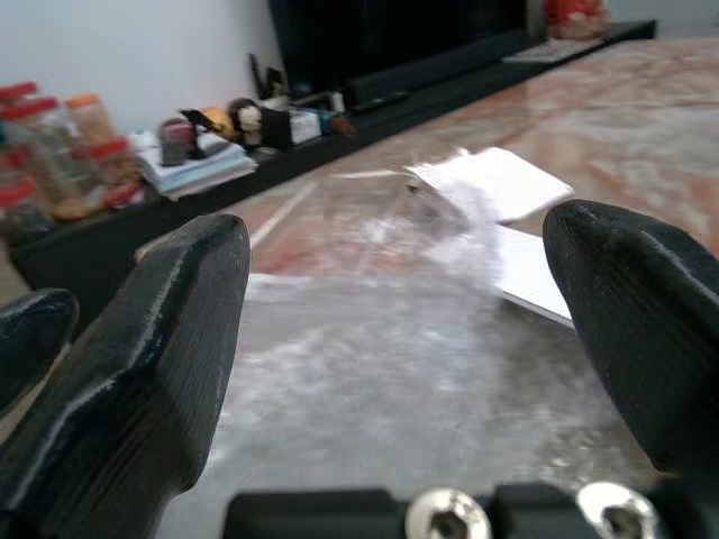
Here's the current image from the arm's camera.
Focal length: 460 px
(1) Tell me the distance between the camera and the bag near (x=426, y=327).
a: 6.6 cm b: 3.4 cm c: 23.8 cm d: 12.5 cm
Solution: c
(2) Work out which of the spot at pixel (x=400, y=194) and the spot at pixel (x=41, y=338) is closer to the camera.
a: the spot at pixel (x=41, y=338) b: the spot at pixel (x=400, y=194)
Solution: a
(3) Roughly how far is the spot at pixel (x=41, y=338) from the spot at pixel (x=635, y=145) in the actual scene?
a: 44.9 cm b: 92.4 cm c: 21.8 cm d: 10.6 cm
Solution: a
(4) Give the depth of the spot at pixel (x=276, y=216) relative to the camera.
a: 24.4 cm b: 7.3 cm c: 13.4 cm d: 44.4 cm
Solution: d
